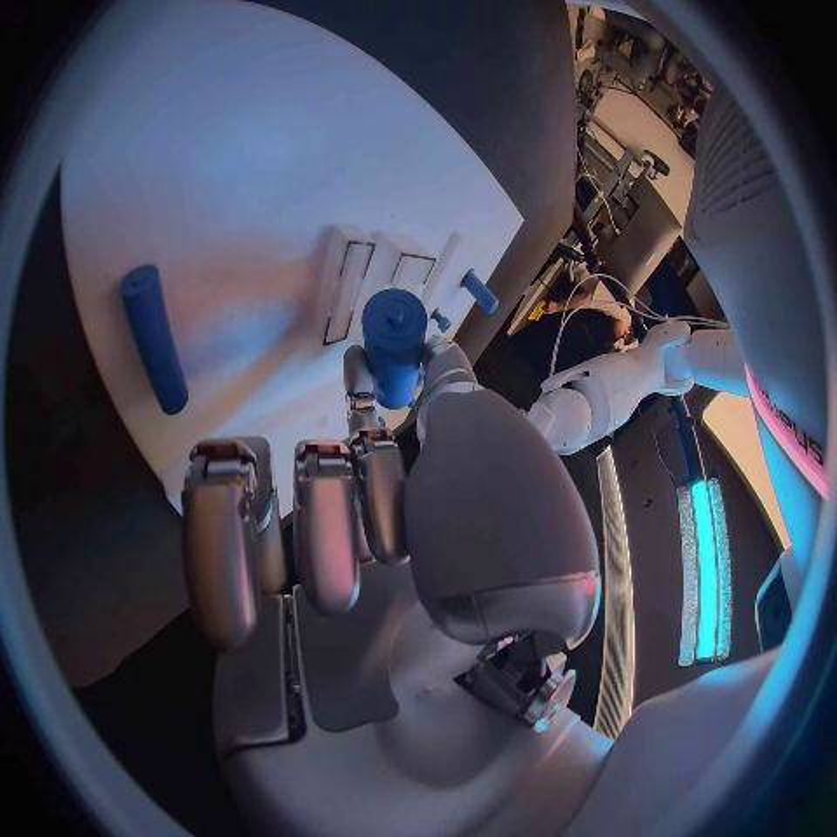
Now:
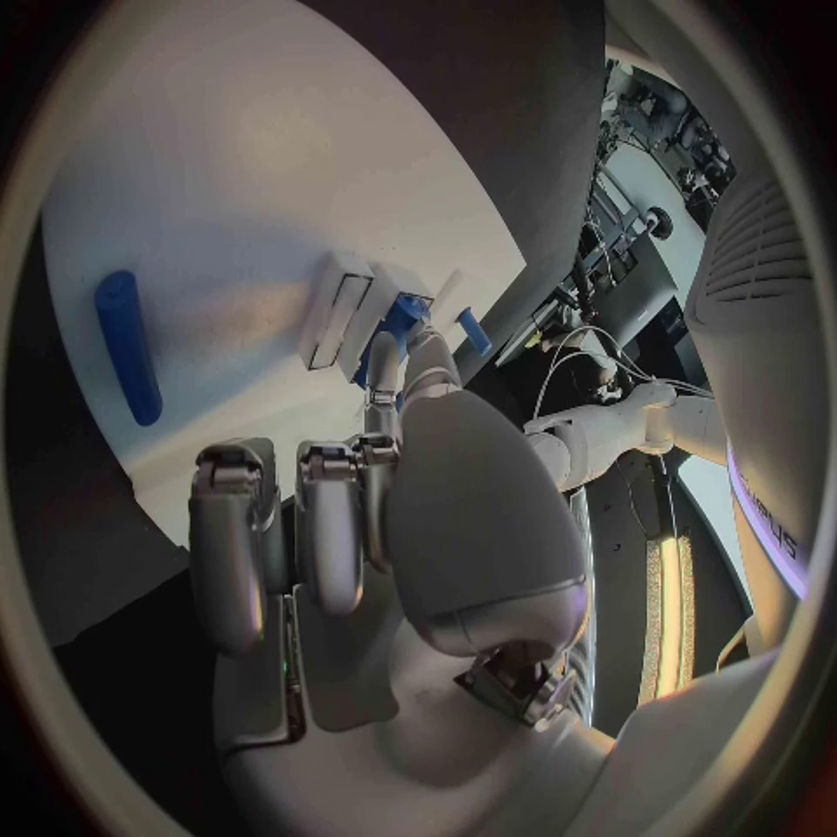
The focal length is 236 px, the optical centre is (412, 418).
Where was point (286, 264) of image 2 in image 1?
[294, 243]
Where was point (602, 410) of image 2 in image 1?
[618, 357]
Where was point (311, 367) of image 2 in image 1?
[326, 341]
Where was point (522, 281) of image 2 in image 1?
[522, 238]
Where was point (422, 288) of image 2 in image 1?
[423, 250]
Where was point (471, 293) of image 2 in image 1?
[473, 255]
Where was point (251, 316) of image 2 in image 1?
[266, 297]
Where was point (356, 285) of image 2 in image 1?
[360, 252]
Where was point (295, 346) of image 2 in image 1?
[309, 323]
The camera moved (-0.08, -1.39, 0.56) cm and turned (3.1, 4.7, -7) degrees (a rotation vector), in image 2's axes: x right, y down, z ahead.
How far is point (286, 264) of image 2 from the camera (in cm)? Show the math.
In image 1: (294, 243)
Lens distortion: too large to triangulate
Estimated depth ≈ 8.0 cm
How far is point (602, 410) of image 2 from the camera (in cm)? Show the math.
In image 1: (618, 357)
Lens distortion: too large to triangulate
Estimated depth ≈ 35.6 cm
